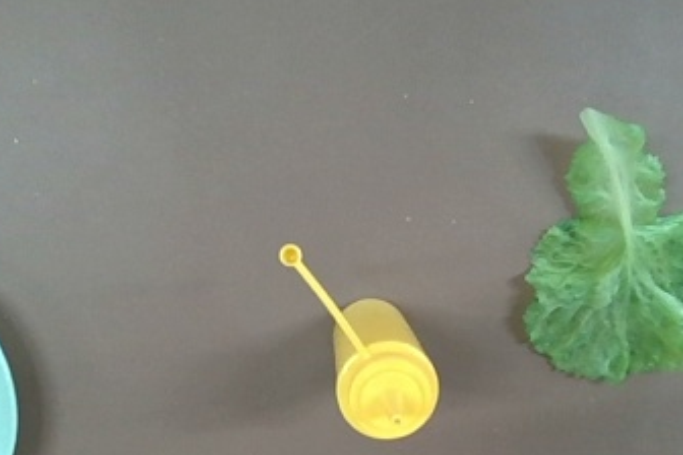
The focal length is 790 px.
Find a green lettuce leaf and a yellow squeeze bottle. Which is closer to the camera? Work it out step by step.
Green lettuce leaf: pixel (614, 277), depth ~ 47.7 cm
Yellow squeeze bottle: pixel (389, 384), depth ~ 35.5 cm
Depths: 35.5 < 47.7
Closer: yellow squeeze bottle
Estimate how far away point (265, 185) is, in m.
0.481
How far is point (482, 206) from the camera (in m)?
0.486
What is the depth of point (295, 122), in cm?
47.4
